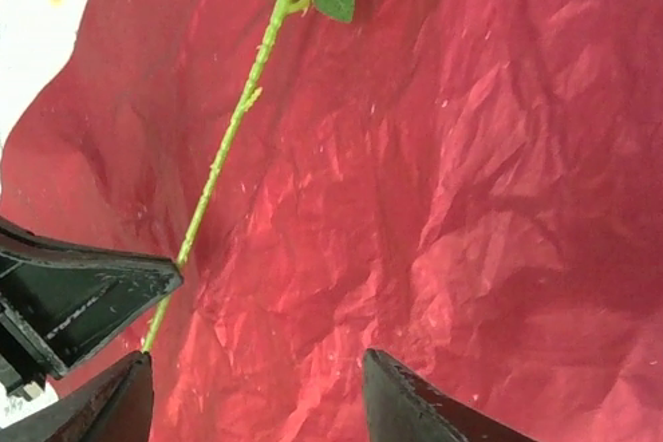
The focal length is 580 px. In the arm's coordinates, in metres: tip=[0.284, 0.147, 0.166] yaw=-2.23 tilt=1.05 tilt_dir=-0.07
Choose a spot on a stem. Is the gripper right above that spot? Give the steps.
Stem: at (268, 36)
Going straight down, the gripper lands at: (501, 313)
Offset right in the image ≈ -0.126 m
Offset up in the image ≈ 0.148 m
Image right, in the arm's axes = (cos(yaw), sin(yaw)) = (cos(-2.23), sin(-2.23)) = (-0.612, -0.790)
Image up, in the arm's axes = (-sin(yaw), cos(yaw)) = (0.790, -0.612)
Move = offset right * image right + offset up * image up = -0.126 * (-0.612, -0.790) + 0.148 * (0.790, -0.612) = (0.194, 0.009) m
Target = tip + move = (0.284, 0.147) + (0.194, 0.009) = (0.478, 0.156) m
Length of the move = sqrt(0.194^2 + 0.009^2) = 0.194 m
Lined up (within 0.02 m)? 0.194 >= 0.02, so no
